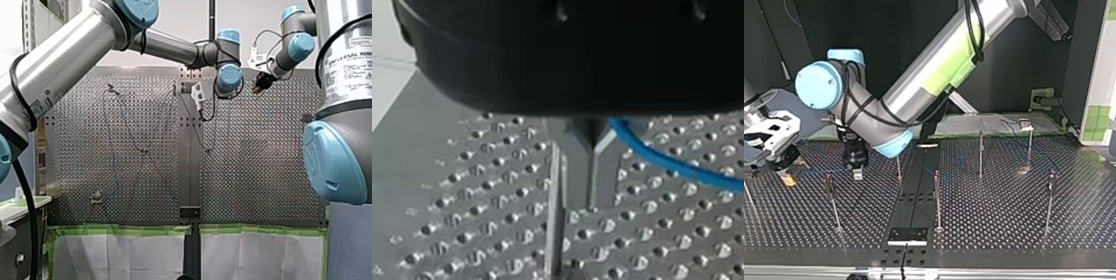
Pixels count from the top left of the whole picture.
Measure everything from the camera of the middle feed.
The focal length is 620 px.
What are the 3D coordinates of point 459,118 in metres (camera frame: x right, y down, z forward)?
(-0.063, -0.014, 0.398)

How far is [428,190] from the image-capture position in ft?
1.144

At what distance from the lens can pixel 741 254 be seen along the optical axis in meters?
0.328

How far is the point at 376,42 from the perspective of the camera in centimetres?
158.0

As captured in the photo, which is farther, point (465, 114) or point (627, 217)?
point (465, 114)

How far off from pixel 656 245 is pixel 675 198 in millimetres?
38

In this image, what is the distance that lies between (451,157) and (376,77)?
1.293 m

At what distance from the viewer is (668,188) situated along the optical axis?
0.359 m

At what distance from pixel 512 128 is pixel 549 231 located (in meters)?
0.122

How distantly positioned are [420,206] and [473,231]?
0.035m

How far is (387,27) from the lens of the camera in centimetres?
154.2

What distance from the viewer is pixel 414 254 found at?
315 mm

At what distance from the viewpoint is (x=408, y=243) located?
0.319 m

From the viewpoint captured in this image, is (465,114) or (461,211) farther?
(465,114)

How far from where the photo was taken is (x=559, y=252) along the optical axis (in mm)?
293

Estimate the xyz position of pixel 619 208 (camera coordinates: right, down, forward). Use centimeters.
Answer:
(3.4, 3.8, 34.6)

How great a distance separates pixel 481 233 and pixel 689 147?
145 millimetres

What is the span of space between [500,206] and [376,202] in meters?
0.068

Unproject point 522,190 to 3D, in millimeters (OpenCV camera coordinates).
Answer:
(-20, 29, 355)

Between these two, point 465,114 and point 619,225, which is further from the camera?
point 465,114

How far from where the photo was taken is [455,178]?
0.360 m
